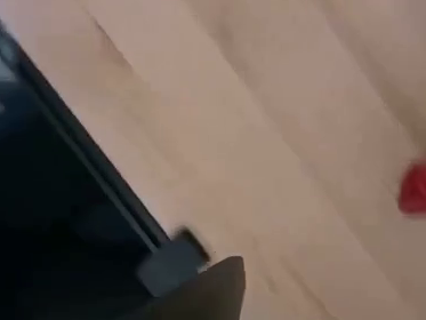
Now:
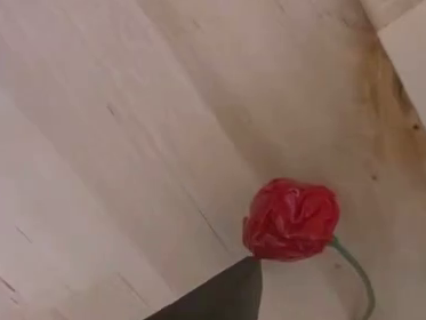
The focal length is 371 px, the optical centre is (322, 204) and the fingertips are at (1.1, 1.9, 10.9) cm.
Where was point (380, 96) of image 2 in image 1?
out of view
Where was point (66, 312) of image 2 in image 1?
[290, 259]
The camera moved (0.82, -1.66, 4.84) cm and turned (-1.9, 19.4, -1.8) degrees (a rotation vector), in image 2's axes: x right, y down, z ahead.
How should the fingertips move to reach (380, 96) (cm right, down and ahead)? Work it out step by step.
In image 1: out of view, so can't triangulate
Depth by eye ≈ 9.0 cm
Right of the camera = (x - centre x) × depth / focal length = (380 - 322) × 9.0 / 371 = 1.4 cm
Down from the camera = (y - centre y) × depth / focal length = (96 - 204) × 9.0 / 371 = -2.6 cm
Offset = (right, down, depth) - fingertips = (1.4, -2.6, 9.0) - (1.1, 1.9, 10.9) = (0.3, -4.5, -1.9) cm
Between the fingers? no
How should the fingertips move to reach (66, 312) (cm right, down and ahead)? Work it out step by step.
In image 1: (290, 259)
Lens distortion: small
Without the rotation = (290, 259) rotated by (1.9, -19.4, 1.8) degrees = (153, 248)
Parallax in x = 153 - 66 = 87 px
Pixels from centre = 153 - 322 = -169 px
Depth = (focal length × move right - pixels from centre × move ahead) / parallax = (371 × 0.82 - (-169) × 4.84) / 87 = (304.22 - (-817.96)) / 87 = 1122.18 / 87 = 12.9 cm
Right of the camera = (x - centre x) × depth / focal length = (66 - 322) × 12.9 / 371 = -8.9 cm
Down from the camera = (y - centre y) × depth / focal length = (312 - 204) × 12.9 / 371 = 3.8 cm
Offset = (right, down, depth) - fingertips = (-8.9, 3.8, 12.9) - (1.1, 1.9, 10.9) = (-10.0, 1.9, 2.0) cm
Between the fingers? no
